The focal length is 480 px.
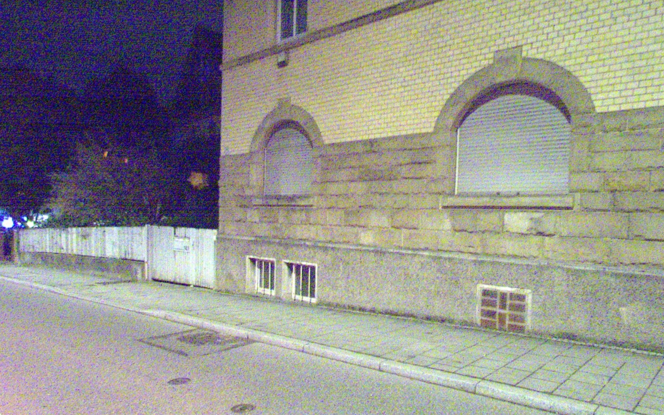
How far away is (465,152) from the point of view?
7002mm

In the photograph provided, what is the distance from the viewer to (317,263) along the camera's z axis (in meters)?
8.69

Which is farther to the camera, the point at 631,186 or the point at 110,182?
the point at 110,182

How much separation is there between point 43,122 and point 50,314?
24287mm

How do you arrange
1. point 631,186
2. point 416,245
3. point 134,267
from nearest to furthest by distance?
point 631,186 < point 416,245 < point 134,267

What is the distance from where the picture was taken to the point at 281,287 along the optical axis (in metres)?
9.42

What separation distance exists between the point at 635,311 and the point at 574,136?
215 cm

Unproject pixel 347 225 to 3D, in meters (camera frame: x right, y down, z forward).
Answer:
(0.27, 0.31, 8.29)

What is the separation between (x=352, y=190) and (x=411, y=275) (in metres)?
1.83

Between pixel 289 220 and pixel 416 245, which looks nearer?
pixel 416 245

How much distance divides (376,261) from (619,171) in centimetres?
378

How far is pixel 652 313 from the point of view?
5063 millimetres

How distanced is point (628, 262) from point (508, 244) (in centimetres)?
144

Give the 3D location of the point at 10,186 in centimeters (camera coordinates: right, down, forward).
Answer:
(-1887, -119, 2917)

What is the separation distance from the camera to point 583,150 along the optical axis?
569 centimetres

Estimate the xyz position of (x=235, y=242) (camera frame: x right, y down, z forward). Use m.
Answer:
(-2.10, 0.76, 10.56)

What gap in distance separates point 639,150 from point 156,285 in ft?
37.6

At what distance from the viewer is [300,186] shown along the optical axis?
9510 millimetres

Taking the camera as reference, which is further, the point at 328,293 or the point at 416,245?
the point at 328,293

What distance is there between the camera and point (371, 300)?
782 centimetres

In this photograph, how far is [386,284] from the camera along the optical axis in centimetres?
760

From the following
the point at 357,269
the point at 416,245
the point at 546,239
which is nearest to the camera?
the point at 546,239

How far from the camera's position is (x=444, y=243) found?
6.98 metres
